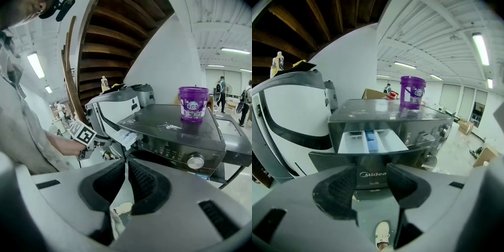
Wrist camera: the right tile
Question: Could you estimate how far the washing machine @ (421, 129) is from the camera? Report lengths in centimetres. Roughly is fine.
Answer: About 25 centimetres from the camera.

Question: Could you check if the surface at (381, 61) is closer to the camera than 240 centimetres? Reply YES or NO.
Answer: NO

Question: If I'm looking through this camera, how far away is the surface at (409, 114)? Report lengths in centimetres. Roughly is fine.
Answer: Looks like 29 centimetres.

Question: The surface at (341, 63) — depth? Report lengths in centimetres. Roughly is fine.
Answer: I'd estimate 108 centimetres.

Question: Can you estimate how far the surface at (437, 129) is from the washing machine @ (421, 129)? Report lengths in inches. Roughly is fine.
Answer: My estimate is 5 inches.

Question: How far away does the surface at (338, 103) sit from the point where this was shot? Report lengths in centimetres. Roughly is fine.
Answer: Close to 135 centimetres.

